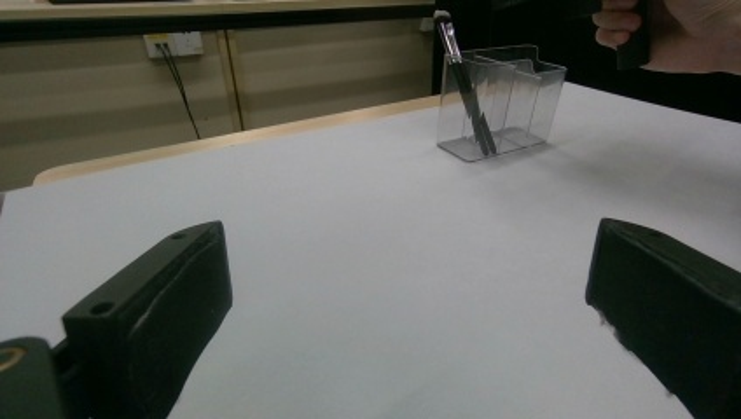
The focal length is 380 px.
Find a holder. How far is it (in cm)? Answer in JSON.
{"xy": [516, 82], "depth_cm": 37.1}
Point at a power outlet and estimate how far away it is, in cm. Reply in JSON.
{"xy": [184, 42], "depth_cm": 126.6}
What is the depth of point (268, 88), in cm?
150.7
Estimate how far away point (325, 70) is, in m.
1.599
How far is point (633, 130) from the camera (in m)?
0.481
